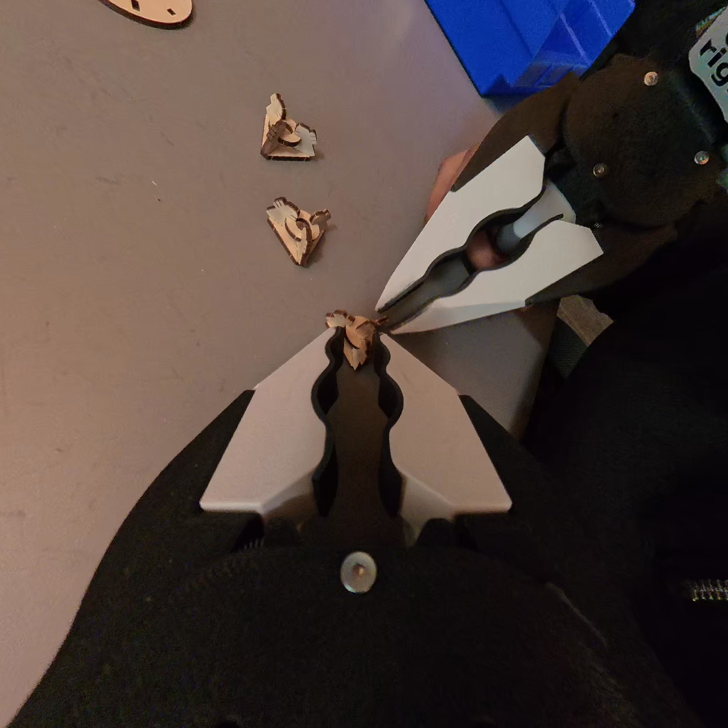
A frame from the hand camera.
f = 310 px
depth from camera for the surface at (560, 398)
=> 21.9 cm
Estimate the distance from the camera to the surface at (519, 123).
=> 13.8 cm
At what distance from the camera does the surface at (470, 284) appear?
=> 14.4 cm
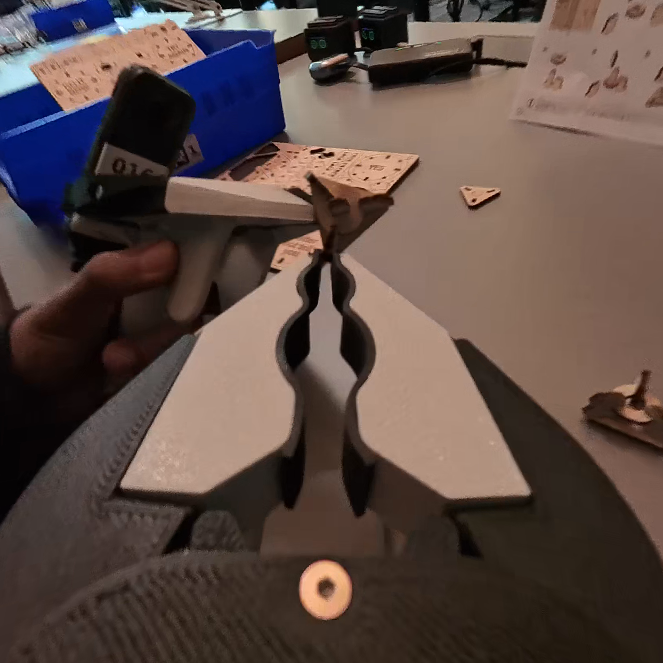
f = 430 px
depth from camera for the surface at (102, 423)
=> 7.6 cm
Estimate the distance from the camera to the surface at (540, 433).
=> 7.6 cm
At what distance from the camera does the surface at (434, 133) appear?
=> 41.4 cm
